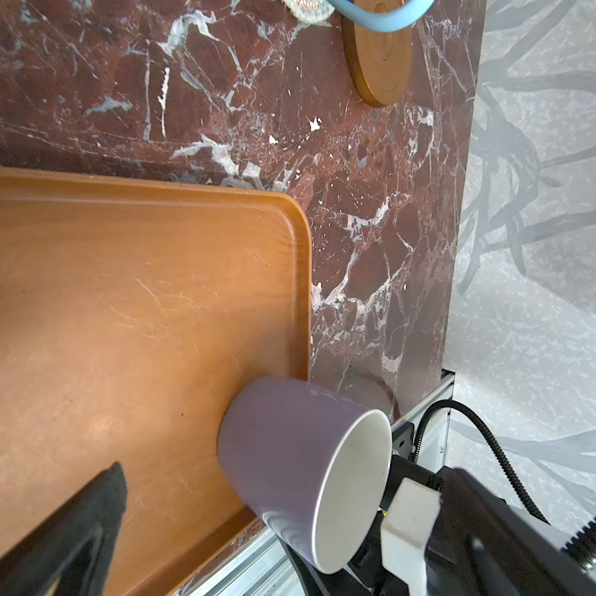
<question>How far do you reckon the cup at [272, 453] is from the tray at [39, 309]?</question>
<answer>Around 5.3 in.</answer>
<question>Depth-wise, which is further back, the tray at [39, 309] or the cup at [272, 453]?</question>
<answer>That would be the cup.</answer>
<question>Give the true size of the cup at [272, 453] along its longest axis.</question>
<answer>It's about 4.5 in long.</answer>
